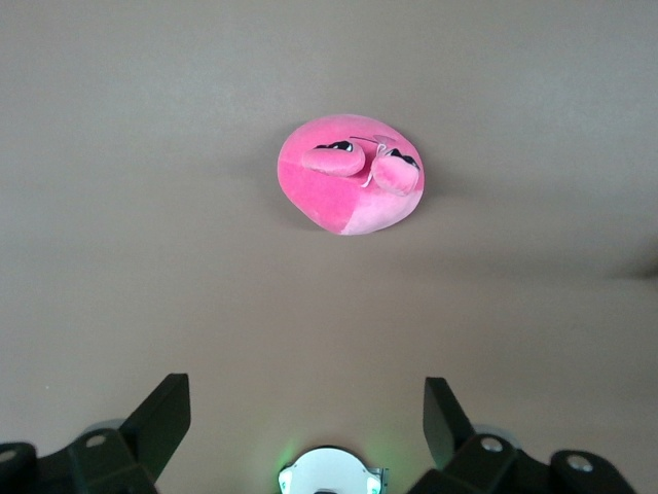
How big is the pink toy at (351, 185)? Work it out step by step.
Physical size ~ 13.9 cm
Opposite edges: (351, 115), (351, 234)
Size in the image = 234 - 115 = 119 px
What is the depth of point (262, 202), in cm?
58.8
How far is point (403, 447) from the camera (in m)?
0.681
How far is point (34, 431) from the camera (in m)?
0.742
